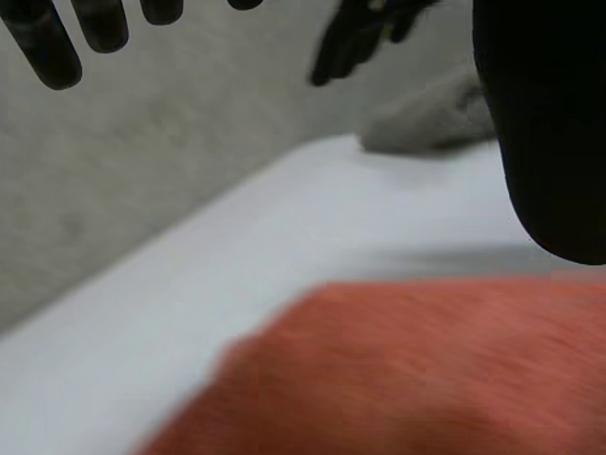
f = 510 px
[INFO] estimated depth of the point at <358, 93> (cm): 104.6
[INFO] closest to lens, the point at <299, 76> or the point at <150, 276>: point at <150, 276>
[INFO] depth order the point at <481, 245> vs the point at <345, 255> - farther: point at <345, 255>
